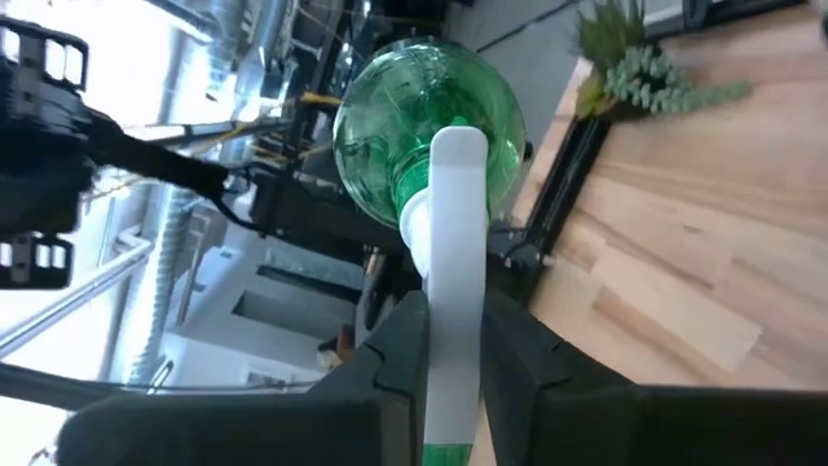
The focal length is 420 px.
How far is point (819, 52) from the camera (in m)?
0.326
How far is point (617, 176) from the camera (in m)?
0.513
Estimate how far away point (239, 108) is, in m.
4.936
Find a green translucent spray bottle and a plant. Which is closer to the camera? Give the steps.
Green translucent spray bottle: at (418, 194), depth ≈ 13.0 cm
Plant: at (611, 33), depth ≈ 44.8 cm
Depths: 13.0 < 44.8
Closer: green translucent spray bottle
